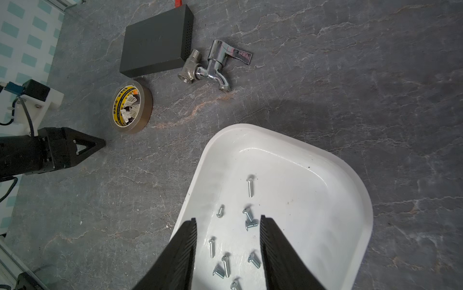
Lining up the fingers on the chrome faucet means moving them 59mm left and 62mm up.
In its own frame, the gripper should go toward the black box @ <156, 48> by 140mm left and 94mm up.
In the left-right direction, the screw @ <224, 258> is displaced from the claw by 6mm left.
